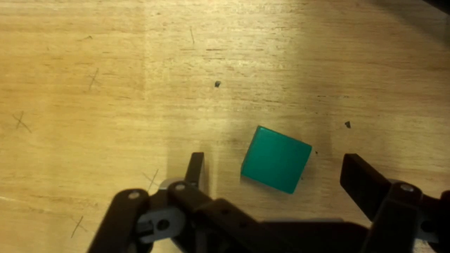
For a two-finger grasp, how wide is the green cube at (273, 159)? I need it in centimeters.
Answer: approximately 3.2cm
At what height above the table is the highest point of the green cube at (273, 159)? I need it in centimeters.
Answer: approximately 2.9cm
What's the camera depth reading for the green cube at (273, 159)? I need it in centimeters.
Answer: approximately 14.4cm
